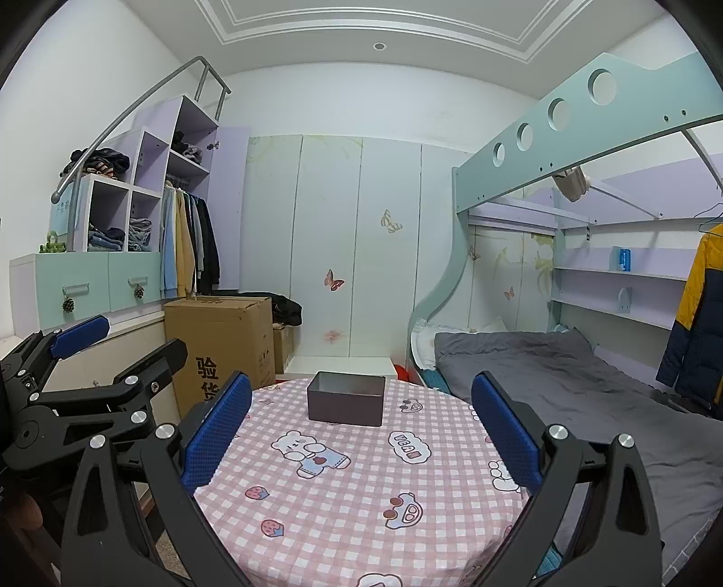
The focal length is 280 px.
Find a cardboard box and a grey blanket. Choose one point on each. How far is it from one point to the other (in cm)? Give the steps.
Cardboard box: pixel (284, 337), depth ≈ 151.3 cm
Grey blanket: pixel (551, 371), depth ≈ 110.4 cm
Gap in the image plane ≈ 136.4 cm
Depth gap = 151.3 − 110.4 = 40.9 cm
Total distance = √(gap in the image plane² + depth gap²) = √(136.4² + 40.9²) = 142.4 cm
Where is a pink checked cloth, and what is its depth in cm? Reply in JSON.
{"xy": [415, 500], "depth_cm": 28.8}
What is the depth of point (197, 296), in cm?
128.4
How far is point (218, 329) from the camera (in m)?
1.02
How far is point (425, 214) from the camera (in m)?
1.71
